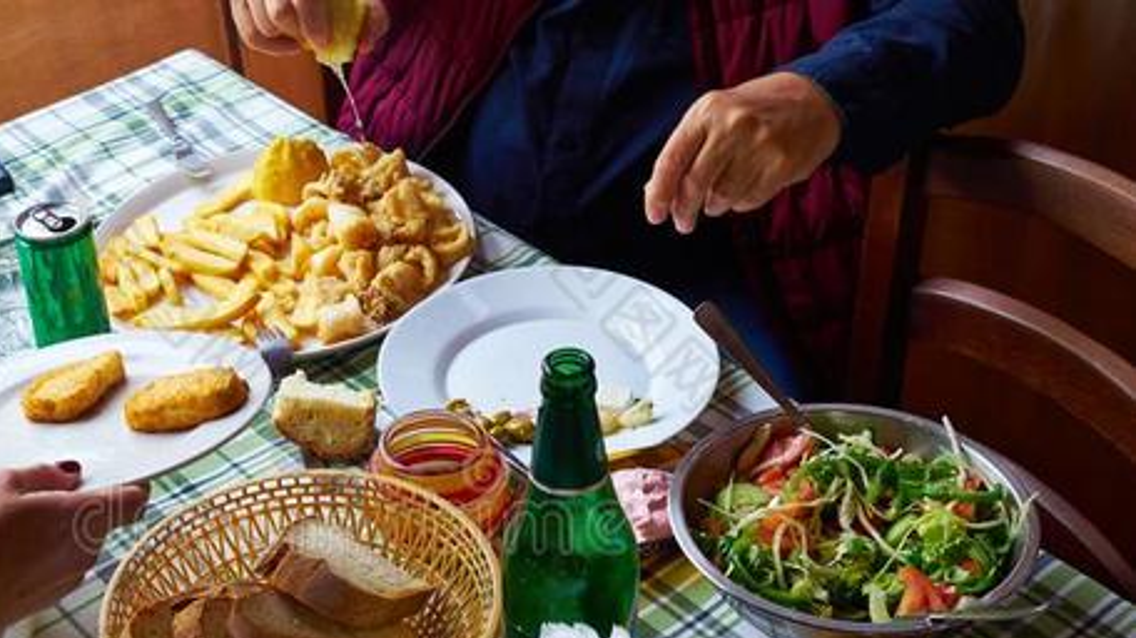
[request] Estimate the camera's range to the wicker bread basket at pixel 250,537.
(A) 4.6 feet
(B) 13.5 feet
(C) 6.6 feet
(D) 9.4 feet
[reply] (A)
